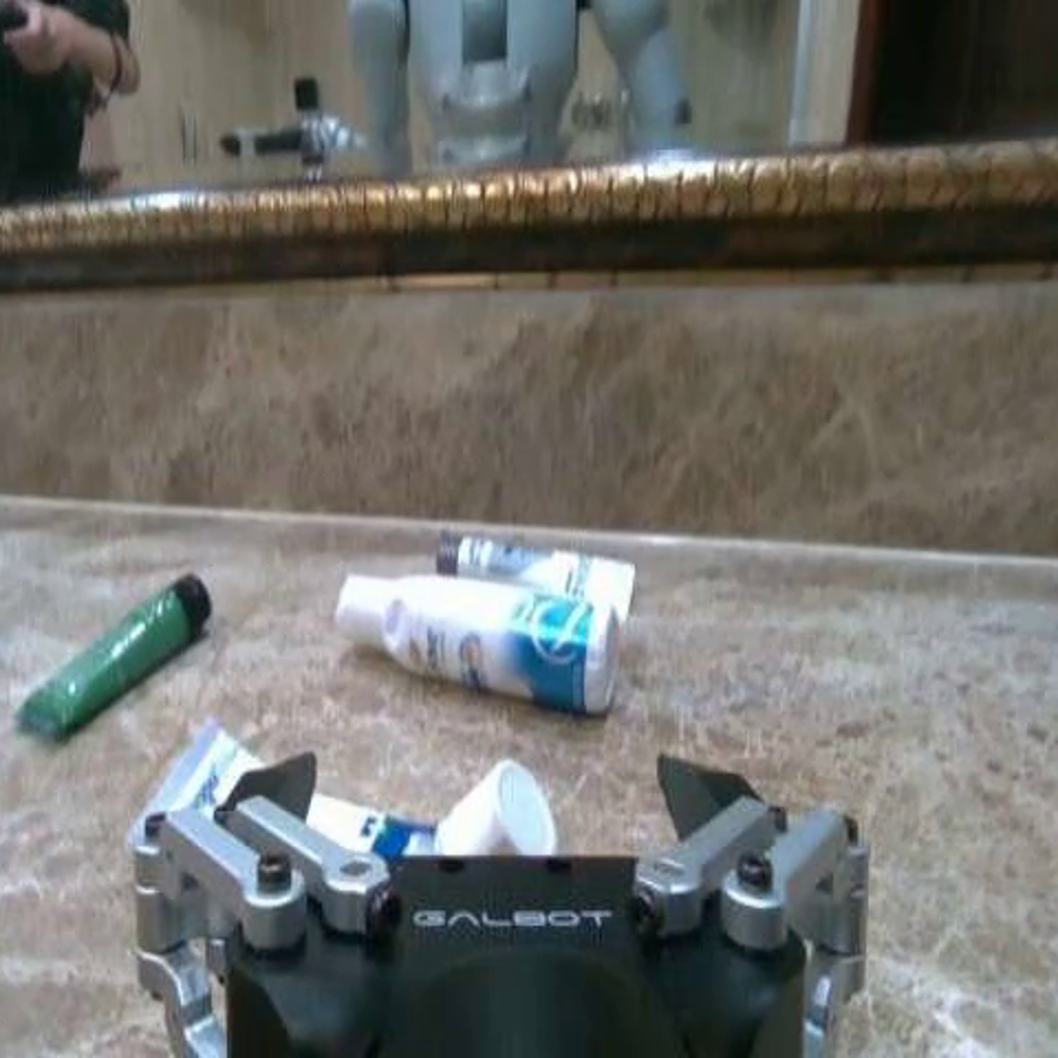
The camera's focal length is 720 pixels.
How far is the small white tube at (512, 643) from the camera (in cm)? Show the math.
True size: about 14.0 cm
Edge pixels: (337, 610), (616, 664)
Size in pixels = sqrt((616 - 337)^2 + (664 - 610)^2) = 284 px
Depth = focal length * true size / size in pixels = 720 * 14.0 / 284 = 35.5 cm
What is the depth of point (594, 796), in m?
0.283
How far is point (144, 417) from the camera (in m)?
0.559
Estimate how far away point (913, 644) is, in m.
0.353
